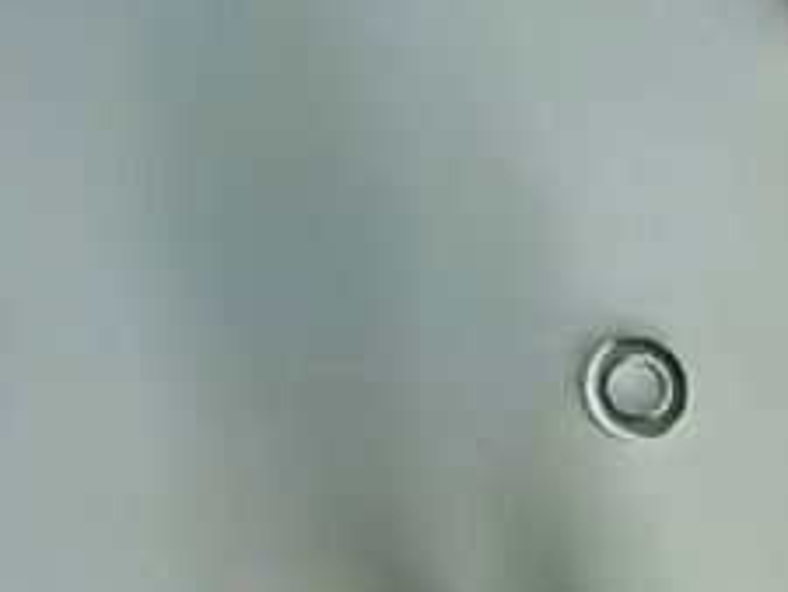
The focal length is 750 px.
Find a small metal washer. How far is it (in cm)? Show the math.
Position in the image: (621, 355)
Edge pixels: (583, 388), (684, 388)
Apparent span = 684 - 583 = 101 px
Physical span: about 1.9 cm
Depth = focal length * physical span / apparent span = 750 * 1.9 / 101 = 14.1 cm
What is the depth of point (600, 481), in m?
0.135
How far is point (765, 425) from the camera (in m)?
0.136
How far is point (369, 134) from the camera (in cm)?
15.2
